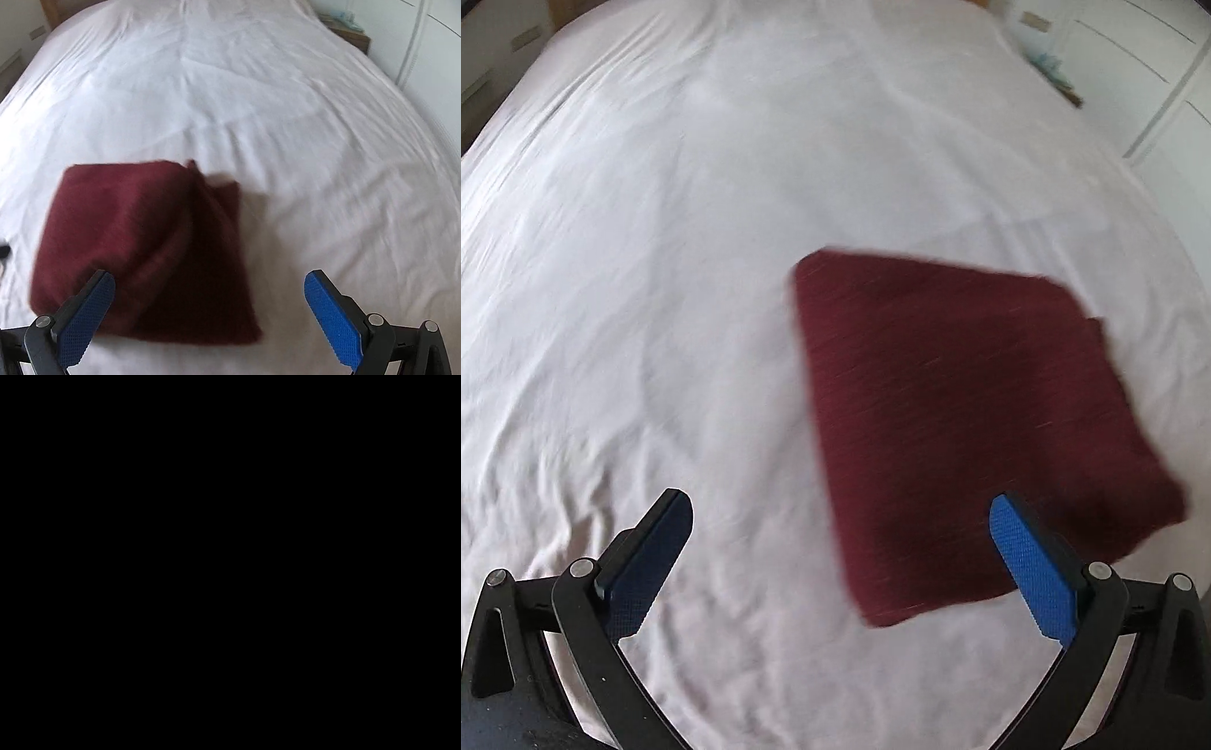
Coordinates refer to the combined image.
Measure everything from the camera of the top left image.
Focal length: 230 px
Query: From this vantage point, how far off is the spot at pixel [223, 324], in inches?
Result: About 8.3 inches.
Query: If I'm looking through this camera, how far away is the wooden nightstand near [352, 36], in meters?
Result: Around 1.158 meters.
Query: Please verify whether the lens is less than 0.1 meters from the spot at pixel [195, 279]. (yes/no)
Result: no
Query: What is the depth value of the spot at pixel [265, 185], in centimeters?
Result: 31.6 centimeters from the camera.
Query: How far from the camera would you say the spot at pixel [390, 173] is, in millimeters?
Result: That's 327 millimeters.
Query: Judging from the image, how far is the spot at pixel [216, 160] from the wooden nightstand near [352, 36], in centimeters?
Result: Straight line: 158.0 centimeters.
